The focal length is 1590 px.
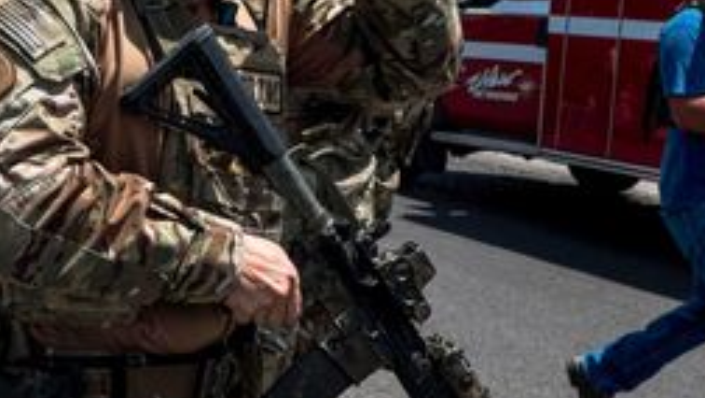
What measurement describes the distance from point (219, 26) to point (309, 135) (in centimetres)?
125

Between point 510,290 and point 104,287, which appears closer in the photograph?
point 104,287

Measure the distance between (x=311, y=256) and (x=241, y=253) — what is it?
11.9 inches

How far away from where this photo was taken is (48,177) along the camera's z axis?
2039 mm

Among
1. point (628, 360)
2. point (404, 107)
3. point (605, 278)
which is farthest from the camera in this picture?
point (605, 278)

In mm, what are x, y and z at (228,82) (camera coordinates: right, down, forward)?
(-172, -160, 2185)

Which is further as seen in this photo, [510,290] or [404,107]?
[510,290]

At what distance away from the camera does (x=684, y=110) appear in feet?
17.0

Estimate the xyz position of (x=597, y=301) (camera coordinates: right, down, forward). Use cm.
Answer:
(123, 52, 812)

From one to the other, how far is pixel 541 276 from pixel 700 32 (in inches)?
144

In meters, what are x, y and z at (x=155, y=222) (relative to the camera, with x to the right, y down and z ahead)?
(-0.26, 0.03, 2.09)

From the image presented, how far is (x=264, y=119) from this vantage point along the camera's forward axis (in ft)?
7.34

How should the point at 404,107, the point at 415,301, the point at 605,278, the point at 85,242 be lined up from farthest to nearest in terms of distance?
the point at 605,278
the point at 404,107
the point at 415,301
the point at 85,242

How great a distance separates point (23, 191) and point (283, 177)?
1.27 ft

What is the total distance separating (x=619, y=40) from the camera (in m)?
9.31

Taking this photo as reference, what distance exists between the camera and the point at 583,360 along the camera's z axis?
572 cm

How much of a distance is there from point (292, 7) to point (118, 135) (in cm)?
55

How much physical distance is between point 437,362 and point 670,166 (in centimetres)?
308

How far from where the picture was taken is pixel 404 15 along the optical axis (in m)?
2.65

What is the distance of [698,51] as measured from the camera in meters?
5.20

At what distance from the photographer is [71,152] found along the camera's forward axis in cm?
208

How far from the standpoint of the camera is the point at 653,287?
8.56 m
